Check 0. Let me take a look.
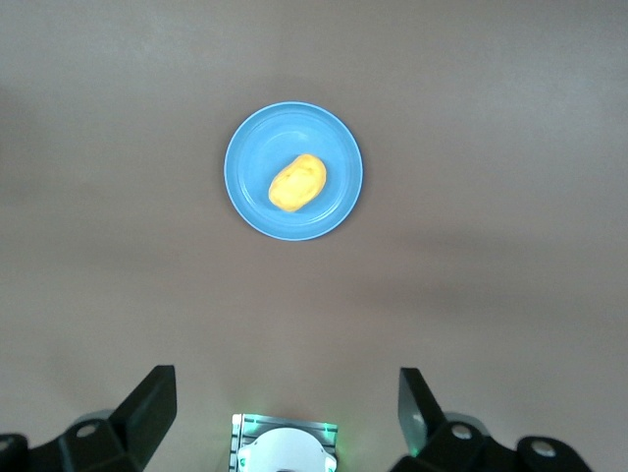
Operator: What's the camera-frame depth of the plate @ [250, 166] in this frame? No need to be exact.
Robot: 0.56 m
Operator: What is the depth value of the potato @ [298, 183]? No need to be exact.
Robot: 0.52 m
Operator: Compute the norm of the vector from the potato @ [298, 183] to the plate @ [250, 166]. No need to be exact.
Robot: 0.09 m
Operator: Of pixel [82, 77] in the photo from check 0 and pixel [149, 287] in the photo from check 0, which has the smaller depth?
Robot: Pixel [82, 77] in the photo from check 0
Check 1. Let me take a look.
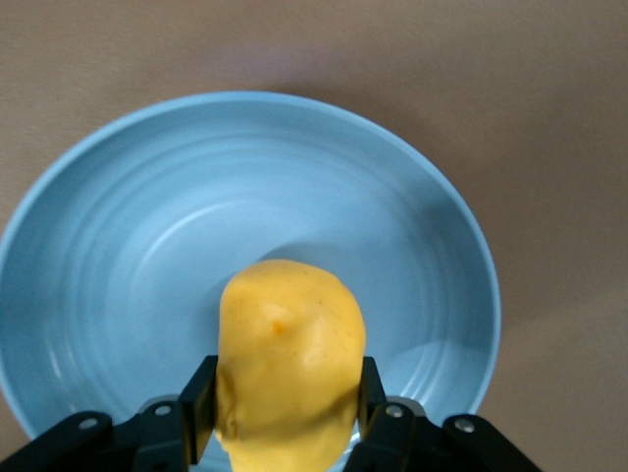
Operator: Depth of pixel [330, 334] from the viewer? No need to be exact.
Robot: 0.13 m
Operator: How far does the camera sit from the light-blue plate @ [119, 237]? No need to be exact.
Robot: 0.15 m
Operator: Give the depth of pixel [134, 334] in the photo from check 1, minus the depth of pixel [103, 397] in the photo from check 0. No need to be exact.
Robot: -0.51 m
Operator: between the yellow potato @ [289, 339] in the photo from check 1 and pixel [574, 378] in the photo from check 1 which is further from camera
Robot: Pixel [574, 378] in the photo from check 1
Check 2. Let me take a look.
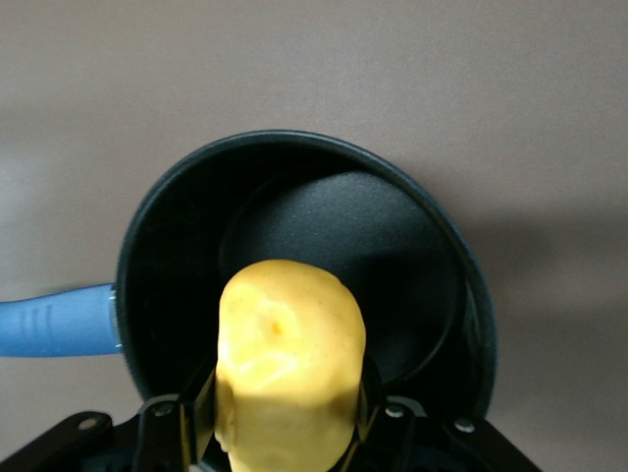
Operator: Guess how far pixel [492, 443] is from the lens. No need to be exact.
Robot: 0.10 m
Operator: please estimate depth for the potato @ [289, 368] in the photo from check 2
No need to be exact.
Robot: 0.12 m
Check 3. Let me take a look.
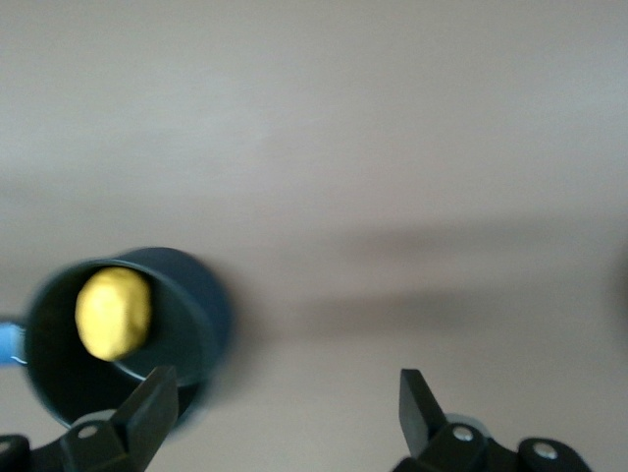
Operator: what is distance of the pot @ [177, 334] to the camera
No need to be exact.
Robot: 0.39 m
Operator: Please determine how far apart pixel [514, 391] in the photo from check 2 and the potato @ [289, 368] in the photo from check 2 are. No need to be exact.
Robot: 0.16 m
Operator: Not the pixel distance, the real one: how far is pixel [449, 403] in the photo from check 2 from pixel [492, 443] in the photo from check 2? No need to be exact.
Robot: 0.07 m
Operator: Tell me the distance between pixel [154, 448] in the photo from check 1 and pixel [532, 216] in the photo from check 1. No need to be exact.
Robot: 0.16 m
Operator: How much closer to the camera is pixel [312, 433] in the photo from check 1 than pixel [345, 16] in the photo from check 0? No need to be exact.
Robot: 0.38 m
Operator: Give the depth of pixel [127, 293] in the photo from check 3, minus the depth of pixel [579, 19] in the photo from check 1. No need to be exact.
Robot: 0.20 m
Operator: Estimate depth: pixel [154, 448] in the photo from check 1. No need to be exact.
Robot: 0.09 m
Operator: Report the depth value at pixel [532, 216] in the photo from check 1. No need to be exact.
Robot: 0.16 m
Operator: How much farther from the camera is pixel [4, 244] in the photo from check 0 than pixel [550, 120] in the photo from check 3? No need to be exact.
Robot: 0.26 m
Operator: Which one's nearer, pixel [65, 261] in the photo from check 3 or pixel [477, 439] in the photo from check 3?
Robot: Pixel [477, 439] in the photo from check 3
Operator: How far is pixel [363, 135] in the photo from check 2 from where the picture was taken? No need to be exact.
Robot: 0.22 m
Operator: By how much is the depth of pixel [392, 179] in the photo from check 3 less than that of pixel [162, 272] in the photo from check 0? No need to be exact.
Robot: 0.25 m
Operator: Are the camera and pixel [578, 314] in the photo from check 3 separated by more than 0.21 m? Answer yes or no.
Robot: Yes
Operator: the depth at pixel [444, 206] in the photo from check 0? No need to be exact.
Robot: 0.58 m
